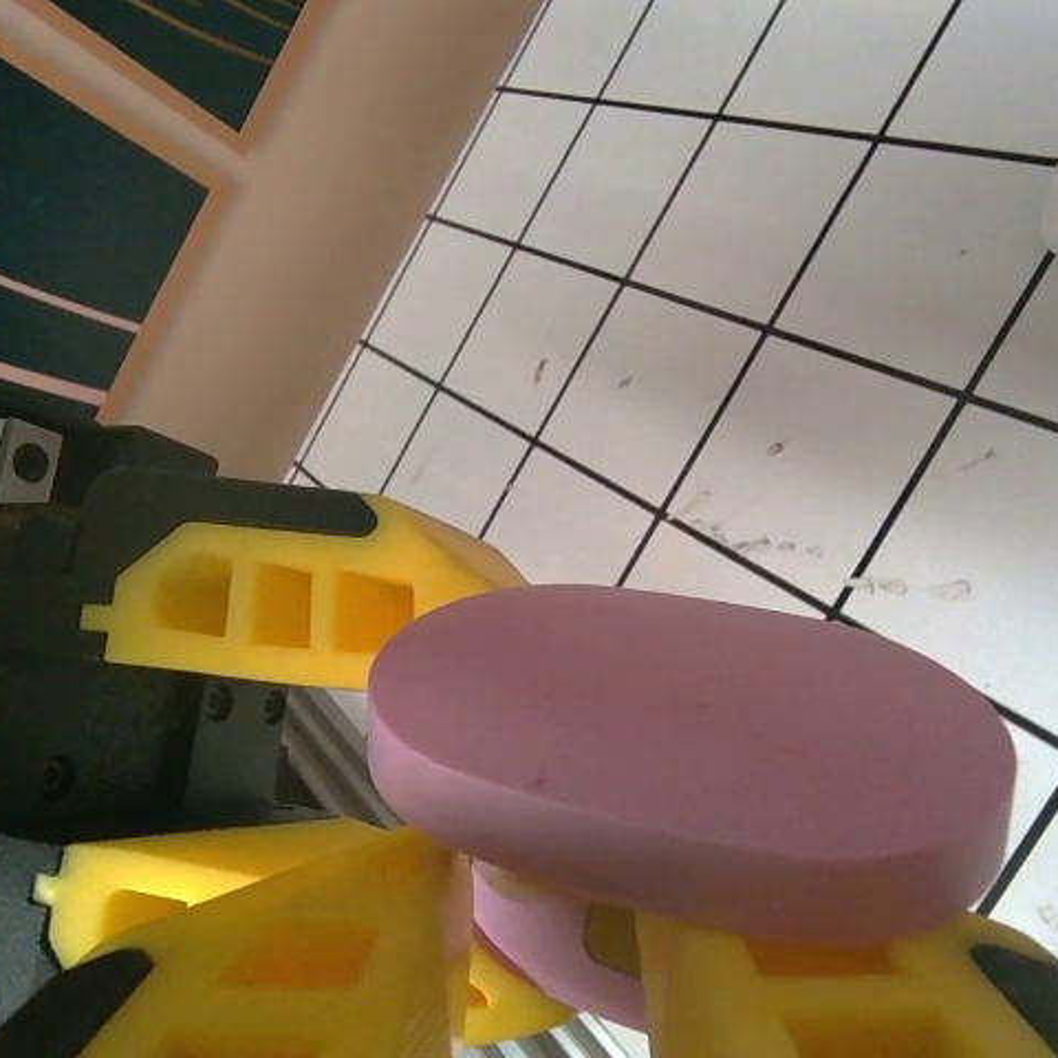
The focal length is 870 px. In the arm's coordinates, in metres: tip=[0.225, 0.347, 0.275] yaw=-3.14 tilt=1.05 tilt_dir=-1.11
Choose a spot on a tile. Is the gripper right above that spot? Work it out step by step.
Tile: at (1045, 552)
Going straight down, the gripper lands at: (574, 860)
Offset right in the picture ≈ 0.025 m
Offset up in the picture ≈ 0.114 m
Picture right, in the arm's axes = (cos(yaw), sin(yaw)) = (cos(-3.14), sin(-3.14)) = (-1.000, -0.002)
Picture up, in the arm's axes = (-sin(yaw), cos(yaw)) = (0.002, -1.000)
Move = offset right × picture right + offset up × picture up = 0.025 × (-1.000, -0.002) + 0.114 × (0.002, -1.000) = (-0.025, -0.114) m
New position = tip + move = (0.225, 0.347) + (-0.025, -0.114) = (0.200, 0.233) m
Length of the move = √((-0.025)² + (-0.114)²) = 0.117 m
Lined up (within 0.02 m)? 0.117 ≥ 0.02, so no
